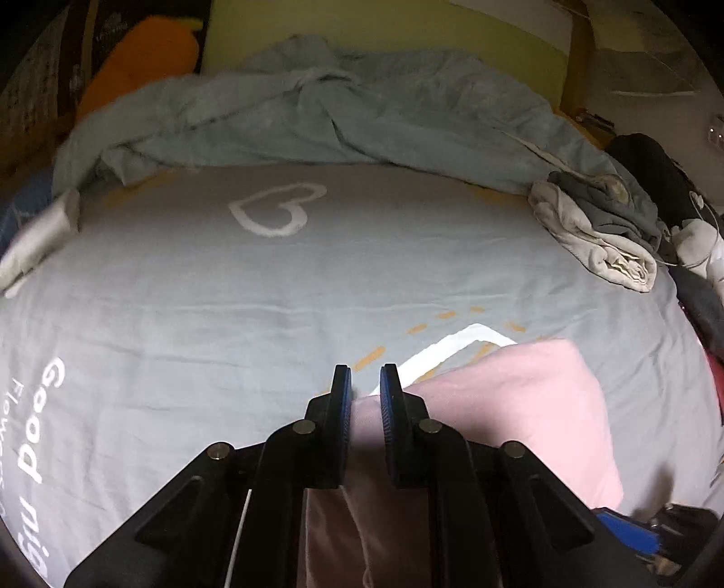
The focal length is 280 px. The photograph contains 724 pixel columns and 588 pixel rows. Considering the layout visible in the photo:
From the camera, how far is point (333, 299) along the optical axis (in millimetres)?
188

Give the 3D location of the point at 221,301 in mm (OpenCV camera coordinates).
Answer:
(-96, 0, 175)

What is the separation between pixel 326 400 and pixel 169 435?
0.294ft

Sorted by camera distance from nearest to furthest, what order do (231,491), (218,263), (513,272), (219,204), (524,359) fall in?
1. (231,491)
2. (524,359)
3. (218,263)
4. (513,272)
5. (219,204)

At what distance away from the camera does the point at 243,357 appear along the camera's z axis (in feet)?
0.48

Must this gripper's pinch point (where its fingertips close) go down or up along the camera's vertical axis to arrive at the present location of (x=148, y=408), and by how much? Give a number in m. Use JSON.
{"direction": "down", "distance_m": 0.023}

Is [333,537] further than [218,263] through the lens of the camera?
No

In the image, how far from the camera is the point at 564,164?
0.41 meters

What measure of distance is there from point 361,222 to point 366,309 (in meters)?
0.12

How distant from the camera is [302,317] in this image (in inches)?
6.80

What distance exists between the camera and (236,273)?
199mm

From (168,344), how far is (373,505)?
5.84 inches

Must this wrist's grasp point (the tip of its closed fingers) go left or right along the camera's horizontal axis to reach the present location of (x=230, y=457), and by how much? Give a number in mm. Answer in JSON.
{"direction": "left", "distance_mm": 37}

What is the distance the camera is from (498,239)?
27.3 centimetres

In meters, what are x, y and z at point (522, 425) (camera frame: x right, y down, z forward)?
(0.063, 0.048, 0.086)

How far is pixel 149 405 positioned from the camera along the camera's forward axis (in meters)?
0.11

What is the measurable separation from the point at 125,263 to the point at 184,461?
20.2 centimetres

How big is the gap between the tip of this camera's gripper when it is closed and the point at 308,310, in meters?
0.07

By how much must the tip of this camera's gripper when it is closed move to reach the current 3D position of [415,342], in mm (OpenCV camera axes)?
(34, -10, 35)

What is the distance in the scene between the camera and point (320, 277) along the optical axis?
0.670 feet

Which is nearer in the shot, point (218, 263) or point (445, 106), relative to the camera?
point (218, 263)

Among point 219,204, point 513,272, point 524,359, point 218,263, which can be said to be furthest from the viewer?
point 219,204

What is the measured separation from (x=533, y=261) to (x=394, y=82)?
0.59 meters

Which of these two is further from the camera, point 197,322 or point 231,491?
point 197,322

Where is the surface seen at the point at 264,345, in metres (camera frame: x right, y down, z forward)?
(-0.056, 0.025, 0.154)

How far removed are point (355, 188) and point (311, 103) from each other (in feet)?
0.75

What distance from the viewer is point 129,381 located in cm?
11.8
